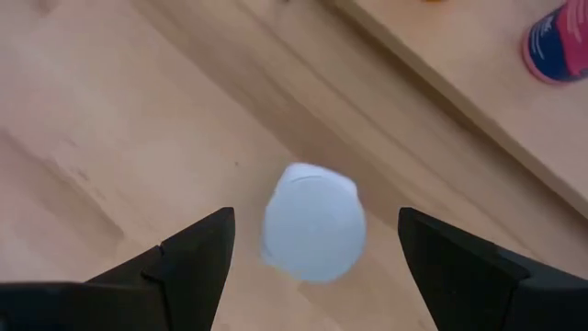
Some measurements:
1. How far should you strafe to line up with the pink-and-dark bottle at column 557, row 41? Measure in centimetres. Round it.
11 to the right
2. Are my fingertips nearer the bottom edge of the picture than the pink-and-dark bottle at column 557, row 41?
yes
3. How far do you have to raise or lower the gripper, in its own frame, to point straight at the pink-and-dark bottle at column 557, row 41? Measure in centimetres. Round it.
6 up
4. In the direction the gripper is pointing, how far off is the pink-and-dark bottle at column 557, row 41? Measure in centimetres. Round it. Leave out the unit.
5
